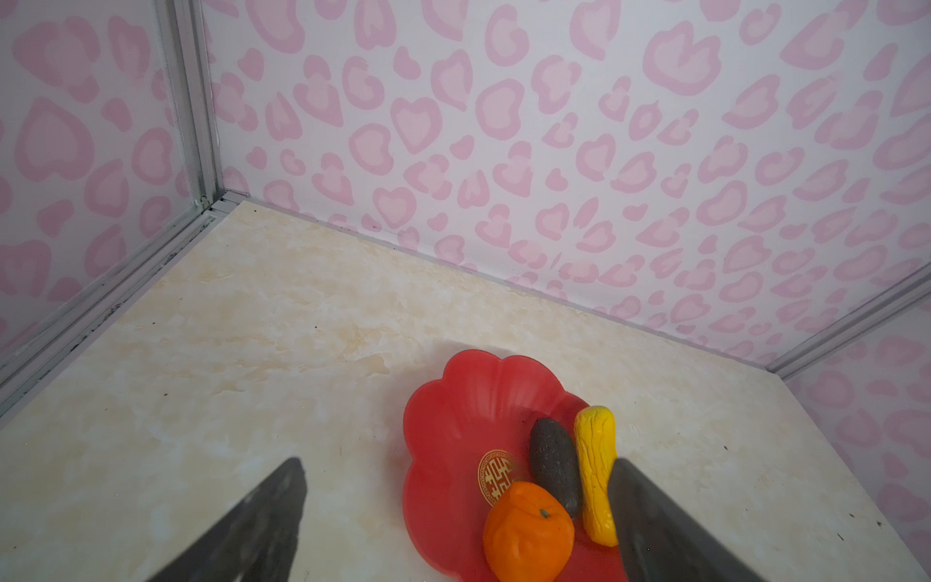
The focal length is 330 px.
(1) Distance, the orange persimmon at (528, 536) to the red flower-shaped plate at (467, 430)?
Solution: 0.130 m
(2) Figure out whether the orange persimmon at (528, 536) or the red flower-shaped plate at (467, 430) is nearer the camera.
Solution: the orange persimmon
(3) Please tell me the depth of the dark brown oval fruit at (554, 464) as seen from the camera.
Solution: 0.338 m
